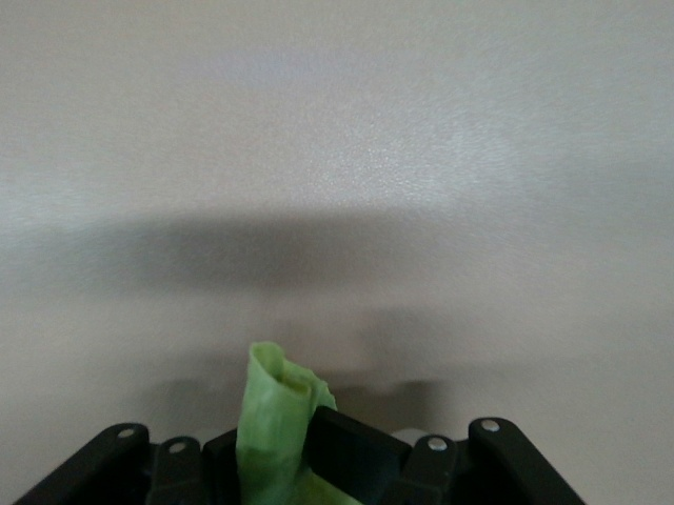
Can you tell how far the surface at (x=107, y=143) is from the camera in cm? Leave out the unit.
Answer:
15.3
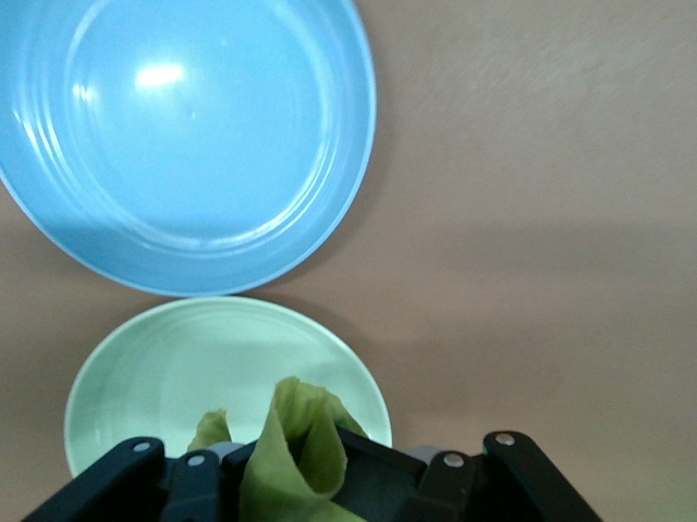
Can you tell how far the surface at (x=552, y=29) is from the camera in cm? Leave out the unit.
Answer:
22.6
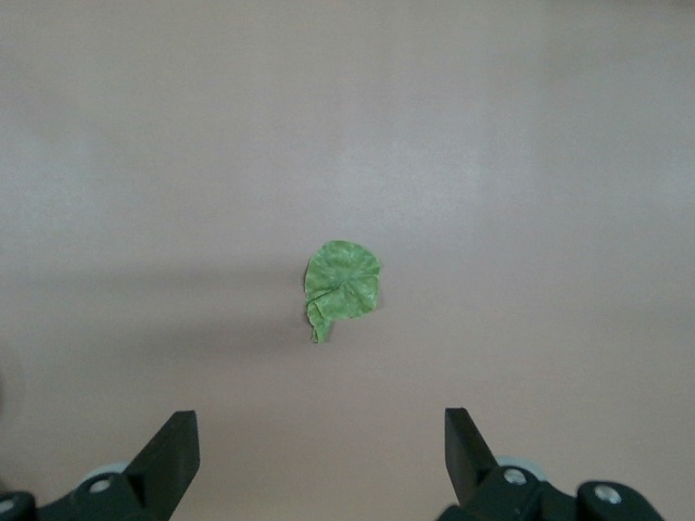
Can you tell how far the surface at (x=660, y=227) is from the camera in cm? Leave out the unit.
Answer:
60.6
